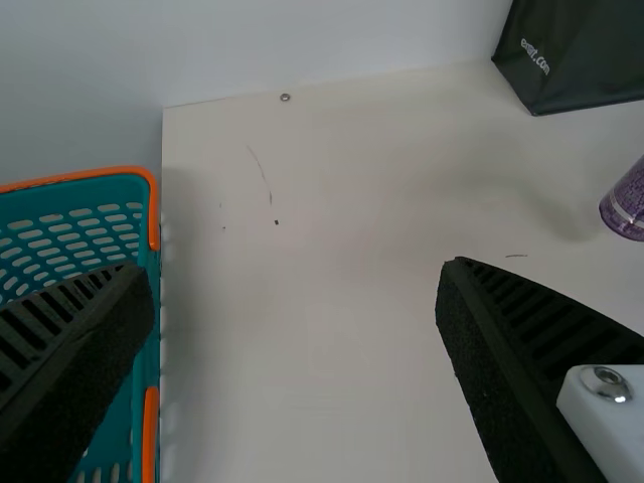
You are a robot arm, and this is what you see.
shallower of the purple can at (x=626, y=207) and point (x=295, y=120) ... The purple can at (x=626, y=207).
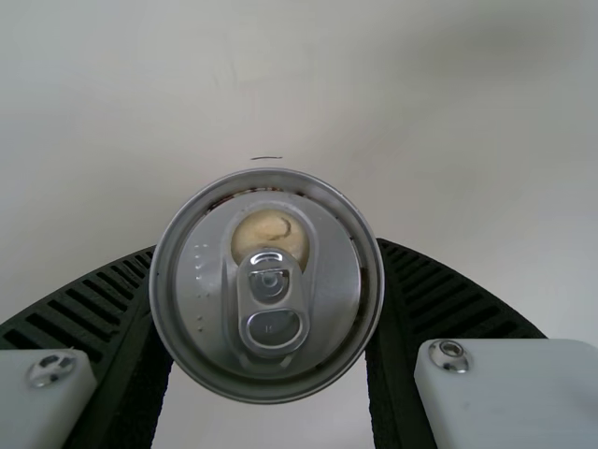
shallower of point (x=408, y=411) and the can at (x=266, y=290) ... Point (x=408, y=411).
